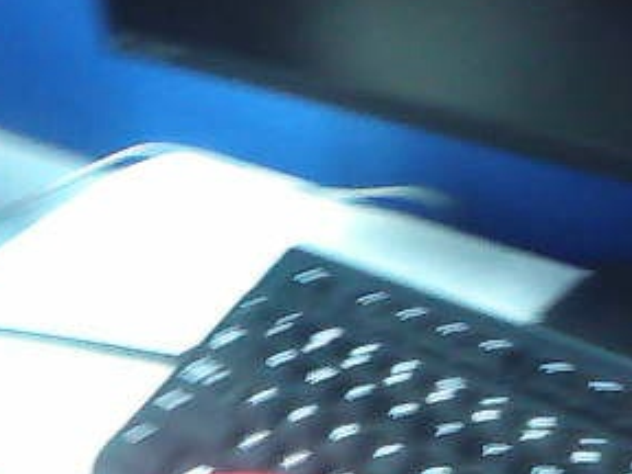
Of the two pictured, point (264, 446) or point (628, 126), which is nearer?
point (628, 126)

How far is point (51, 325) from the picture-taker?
1.543 ft

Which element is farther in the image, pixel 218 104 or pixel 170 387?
pixel 218 104

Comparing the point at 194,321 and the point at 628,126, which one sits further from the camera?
the point at 194,321

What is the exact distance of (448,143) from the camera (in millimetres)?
511

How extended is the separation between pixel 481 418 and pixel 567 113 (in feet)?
0.402

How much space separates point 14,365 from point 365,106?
0.675 feet

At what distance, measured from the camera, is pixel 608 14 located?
0.286 m

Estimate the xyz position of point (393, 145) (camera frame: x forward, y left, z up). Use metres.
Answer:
(0.533, -0.042, 0.049)

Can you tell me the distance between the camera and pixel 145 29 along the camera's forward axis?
1.284 ft

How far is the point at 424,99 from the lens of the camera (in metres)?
0.339

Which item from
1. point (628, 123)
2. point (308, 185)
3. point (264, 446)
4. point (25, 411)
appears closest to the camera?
point (628, 123)

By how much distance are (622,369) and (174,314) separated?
20.7cm

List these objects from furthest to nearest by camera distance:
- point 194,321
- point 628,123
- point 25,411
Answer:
point 194,321 > point 25,411 > point 628,123

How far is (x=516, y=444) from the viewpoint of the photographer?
361 millimetres

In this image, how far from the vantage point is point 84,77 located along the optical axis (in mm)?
641

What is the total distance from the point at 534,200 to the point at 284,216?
0.135 meters

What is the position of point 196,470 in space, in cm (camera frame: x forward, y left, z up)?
(36.8, 4.4, -8.5)

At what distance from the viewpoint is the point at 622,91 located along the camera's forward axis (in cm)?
29.7

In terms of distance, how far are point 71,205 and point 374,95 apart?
26.2 cm

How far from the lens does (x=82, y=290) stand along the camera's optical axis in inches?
19.39

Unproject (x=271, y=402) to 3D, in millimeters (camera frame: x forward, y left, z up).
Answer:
(386, 17, -64)
